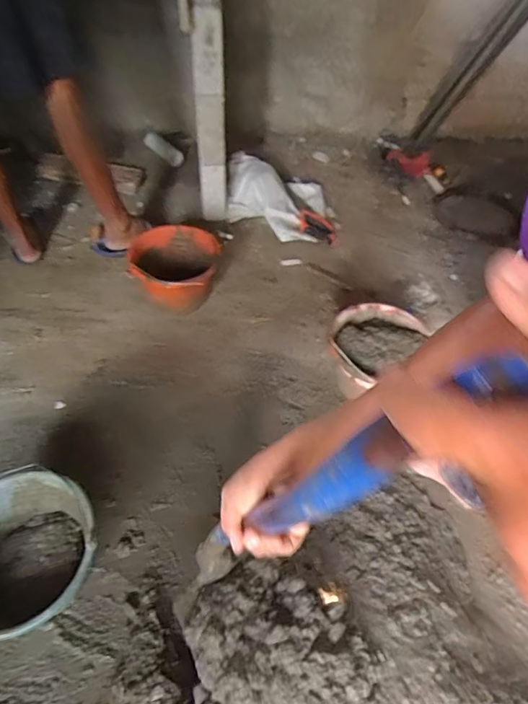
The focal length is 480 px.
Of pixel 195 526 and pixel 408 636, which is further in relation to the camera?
pixel 195 526

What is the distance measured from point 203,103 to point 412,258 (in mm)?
737

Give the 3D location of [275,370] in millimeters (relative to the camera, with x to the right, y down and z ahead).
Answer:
(29, 45, 1179)

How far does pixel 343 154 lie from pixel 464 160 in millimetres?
430

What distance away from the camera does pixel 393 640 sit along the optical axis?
0.735 metres

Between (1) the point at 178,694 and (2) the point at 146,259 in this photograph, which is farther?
(2) the point at 146,259

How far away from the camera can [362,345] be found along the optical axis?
3.476 ft

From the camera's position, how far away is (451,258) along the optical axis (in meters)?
1.465

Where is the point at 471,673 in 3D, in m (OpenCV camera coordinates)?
(0.322, 0.499, 0.743)

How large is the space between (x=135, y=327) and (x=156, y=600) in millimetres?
671

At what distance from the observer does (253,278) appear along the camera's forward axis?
1.398 meters

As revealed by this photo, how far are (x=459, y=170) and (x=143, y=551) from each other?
1.578 meters

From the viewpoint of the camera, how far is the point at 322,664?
65.5 cm

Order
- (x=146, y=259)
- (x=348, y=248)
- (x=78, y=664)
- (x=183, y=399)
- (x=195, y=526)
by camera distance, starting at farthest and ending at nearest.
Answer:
1. (x=348, y=248)
2. (x=146, y=259)
3. (x=183, y=399)
4. (x=195, y=526)
5. (x=78, y=664)

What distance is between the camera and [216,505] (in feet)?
3.165

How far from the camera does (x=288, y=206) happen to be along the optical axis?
1498 millimetres

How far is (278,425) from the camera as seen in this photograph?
1099 millimetres

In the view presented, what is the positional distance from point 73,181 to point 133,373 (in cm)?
83.8

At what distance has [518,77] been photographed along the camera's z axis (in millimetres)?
1647

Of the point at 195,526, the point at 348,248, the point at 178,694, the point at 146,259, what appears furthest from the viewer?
the point at 348,248

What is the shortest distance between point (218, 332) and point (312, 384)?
289mm

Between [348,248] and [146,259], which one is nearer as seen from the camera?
[146,259]

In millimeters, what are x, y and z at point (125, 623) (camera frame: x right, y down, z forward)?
(-235, 460, 810)
